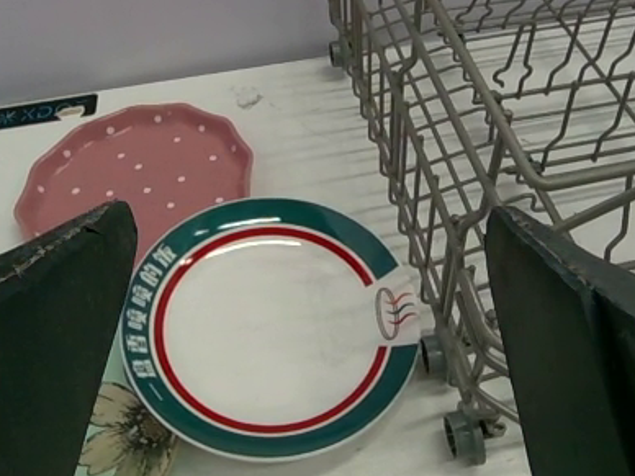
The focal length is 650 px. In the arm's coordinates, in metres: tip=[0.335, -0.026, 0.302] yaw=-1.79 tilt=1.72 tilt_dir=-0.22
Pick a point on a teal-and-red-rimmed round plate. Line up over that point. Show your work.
Teal-and-red-rimmed round plate: at (270, 319)
Where the gripper would land: below the picture
Offset right in the picture: about -0.051 m
Offset up in the picture: about 0.155 m
Picture right, in the arm's axes = (cos(yaw), sin(yaw)) = (cos(-1.79), sin(-1.79)) = (-0.217, -0.976)
Picture up, in the arm's axes = (-sin(yaw), cos(yaw)) = (0.976, -0.217)
Move = offset right * picture right + offset up * picture up = -0.051 * (-0.217, -0.976) + 0.155 * (0.976, -0.217) = (0.162, 0.016) m
Goal = tip + move = (0.335, -0.026) + (0.162, 0.016) = (0.497, -0.010) m
Distance to move = sqrt(0.162^2 + 0.016^2) = 0.163 m
Lined up before the move (within 0.02 m)? 0.163 >= 0.02, so no
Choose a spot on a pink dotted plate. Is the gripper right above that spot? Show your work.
Pink dotted plate: at (172, 161)
Where the gripper would land: below the picture
Offset right in the picture: about -0.150 m
Offset up in the picture: about 0.315 m
Picture right, in the arm's axes = (cos(yaw), sin(yaw)) = (cos(-1.79), sin(-1.79)) = (-0.217, -0.976)
Picture up, in the arm's axes = (-sin(yaw), cos(yaw)) = (0.976, -0.217)
Move = offset right * picture right + offset up * picture up = -0.150 * (-0.217, -0.976) + 0.315 * (0.976, -0.217) = (0.340, 0.078) m
Goal = tip + move = (0.335, -0.026) + (0.340, 0.078) = (0.675, 0.052) m
Distance to move = sqrt(0.340^2 + 0.078^2) = 0.349 m
Lined up (within 0.02 m)? 0.349 >= 0.02, so no
